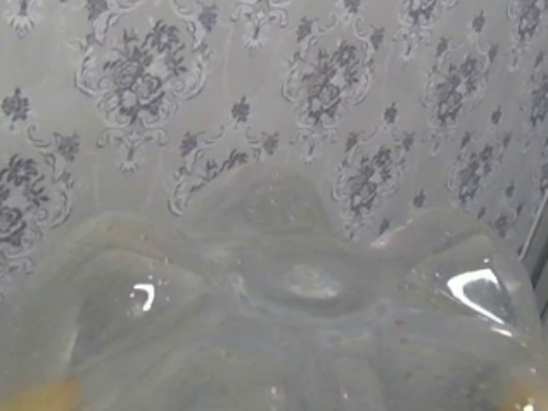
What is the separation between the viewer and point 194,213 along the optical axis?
36.4 cm

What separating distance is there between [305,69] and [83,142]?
127mm

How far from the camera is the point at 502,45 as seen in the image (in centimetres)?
46.2

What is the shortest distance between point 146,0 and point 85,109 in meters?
0.055

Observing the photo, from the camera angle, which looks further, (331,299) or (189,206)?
(189,206)

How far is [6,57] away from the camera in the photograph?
271 mm

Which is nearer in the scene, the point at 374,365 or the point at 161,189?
the point at 374,365

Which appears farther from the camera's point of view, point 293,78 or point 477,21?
point 477,21

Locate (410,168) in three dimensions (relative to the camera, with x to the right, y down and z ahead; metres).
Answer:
(0.094, -0.026, 0.464)

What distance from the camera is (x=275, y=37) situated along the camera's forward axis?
1.132 ft

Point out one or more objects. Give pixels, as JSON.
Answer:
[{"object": "clear bottle", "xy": [296, 408]}]

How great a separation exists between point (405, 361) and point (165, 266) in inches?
1.11

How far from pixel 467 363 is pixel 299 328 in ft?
0.056

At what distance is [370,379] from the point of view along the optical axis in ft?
0.214

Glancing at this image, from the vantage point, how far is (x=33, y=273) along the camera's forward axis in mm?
326

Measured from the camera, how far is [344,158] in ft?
1.375

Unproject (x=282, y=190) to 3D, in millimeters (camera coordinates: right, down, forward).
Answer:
(5, -9, 396)

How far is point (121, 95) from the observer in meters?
0.309
